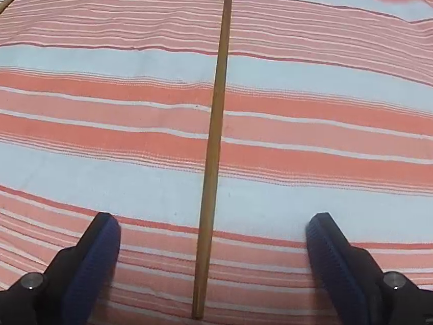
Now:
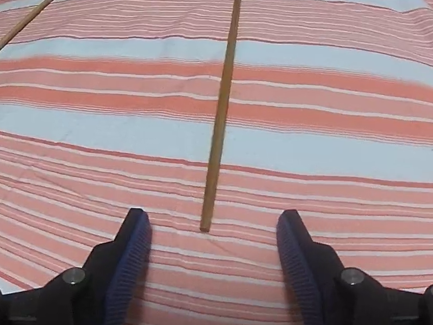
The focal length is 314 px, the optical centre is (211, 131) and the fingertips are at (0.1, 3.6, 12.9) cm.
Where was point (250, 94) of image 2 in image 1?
[245, 130]
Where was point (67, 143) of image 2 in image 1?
[27, 192]
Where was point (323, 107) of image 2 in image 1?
[330, 149]
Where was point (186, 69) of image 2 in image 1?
[168, 91]
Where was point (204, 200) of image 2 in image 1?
[195, 278]
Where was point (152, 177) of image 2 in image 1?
[128, 246]
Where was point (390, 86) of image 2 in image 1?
[404, 119]
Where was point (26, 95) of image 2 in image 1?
out of view
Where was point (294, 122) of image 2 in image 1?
[298, 170]
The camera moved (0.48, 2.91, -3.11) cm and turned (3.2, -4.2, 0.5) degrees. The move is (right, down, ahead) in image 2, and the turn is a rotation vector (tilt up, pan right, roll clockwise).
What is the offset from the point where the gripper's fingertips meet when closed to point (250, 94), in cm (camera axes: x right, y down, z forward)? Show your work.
In image 1: (245, 130)
Lens distortion: small
Corrected for the turn = (245, 130) rotated by (-3.2, 4.2, -0.5) degrees = (269, 147)
Shift in y = 147 - 94 = 53 px
Pixels from centre = 147 - 131 = 16 px
Depth = (focal length × move down - pixels from centre × move ahead) / shift = (314 × 2.91 - 16 × (-3.11)) / 53 = (913.74 - (-49.76)) / 53 = 963.5 / 53 = 18.2 cm
Right of the camera = (x - centre x) × depth / focal length = (250 - 211) × 18.2 / 314 = 2.3 cm
Down from the camera = (y - centre y) × depth / focal length = (94 - 131) × 18.2 / 314 = -2.1 cm
Offset = (right, down, depth) - fingertips = (2.3, -2.1, 18.2) - (0.1, 3.6, 12.9) = (2.2, -5.7, 5.3) cm
Between the fingers? no
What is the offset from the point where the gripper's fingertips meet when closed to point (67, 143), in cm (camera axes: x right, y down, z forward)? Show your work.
In image 1: (27, 192)
Lens distortion: too large to triangulate
Depth ≈ 16.2 cm
Right of the camera ≈ -8.1 cm
Down from the camera ≈ 0.6 cm
Offset = (right, down, depth) - fingertips = (-8.1, 0.6, 16.2) - (0.1, 3.6, 12.9) = (-8.2, -3.0, 3.3) cm
Between the fingers? no
